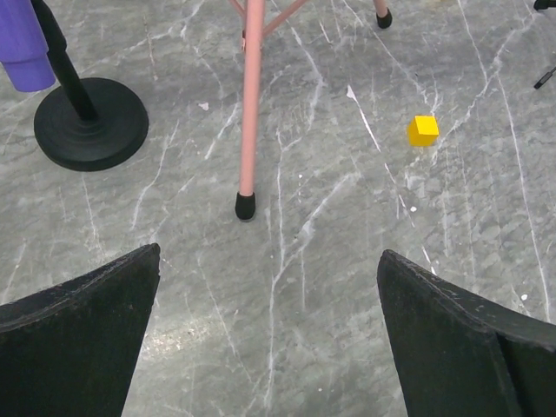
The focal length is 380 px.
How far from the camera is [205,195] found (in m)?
0.38

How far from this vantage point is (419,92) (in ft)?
1.56

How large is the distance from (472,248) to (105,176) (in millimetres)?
389

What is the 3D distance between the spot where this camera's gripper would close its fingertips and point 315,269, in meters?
0.22

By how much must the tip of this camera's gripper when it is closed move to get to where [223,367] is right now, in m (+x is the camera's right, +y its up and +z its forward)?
(-0.043, -0.118, 0.173)

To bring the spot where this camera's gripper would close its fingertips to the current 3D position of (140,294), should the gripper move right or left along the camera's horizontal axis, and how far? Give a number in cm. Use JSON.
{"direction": "left", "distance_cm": 4.4}

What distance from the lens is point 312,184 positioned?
0.40 meters

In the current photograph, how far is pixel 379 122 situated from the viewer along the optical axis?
44.8cm

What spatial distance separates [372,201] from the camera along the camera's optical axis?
1.326 feet

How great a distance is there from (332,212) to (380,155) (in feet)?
0.32

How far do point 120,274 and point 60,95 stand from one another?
351mm

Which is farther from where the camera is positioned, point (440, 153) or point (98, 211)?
point (440, 153)

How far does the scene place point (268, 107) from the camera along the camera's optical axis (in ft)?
1.43

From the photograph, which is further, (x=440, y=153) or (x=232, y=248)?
(x=440, y=153)

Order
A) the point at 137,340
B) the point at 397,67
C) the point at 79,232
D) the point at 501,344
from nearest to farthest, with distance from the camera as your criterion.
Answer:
the point at 501,344 → the point at 137,340 → the point at 79,232 → the point at 397,67

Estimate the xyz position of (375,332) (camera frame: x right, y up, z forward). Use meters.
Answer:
(0.091, -0.116, 0.348)

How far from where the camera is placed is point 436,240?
394 millimetres

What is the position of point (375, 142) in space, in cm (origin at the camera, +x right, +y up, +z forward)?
(11.4, 7.7, 43.6)

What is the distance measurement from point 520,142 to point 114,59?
0.51 metres

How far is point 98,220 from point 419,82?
16.32 inches

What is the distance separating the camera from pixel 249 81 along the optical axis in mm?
307

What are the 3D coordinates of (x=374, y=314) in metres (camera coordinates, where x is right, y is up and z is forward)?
(0.092, -0.101, 0.355)

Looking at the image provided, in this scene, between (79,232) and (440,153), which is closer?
(79,232)

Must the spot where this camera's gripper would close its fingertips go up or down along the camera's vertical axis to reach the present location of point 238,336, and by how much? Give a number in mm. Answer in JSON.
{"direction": "down", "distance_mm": 96}

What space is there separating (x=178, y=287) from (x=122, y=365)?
23.3cm

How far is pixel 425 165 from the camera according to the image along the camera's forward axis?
0.43 meters

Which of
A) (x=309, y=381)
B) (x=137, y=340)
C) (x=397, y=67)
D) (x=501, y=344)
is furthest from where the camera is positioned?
(x=397, y=67)
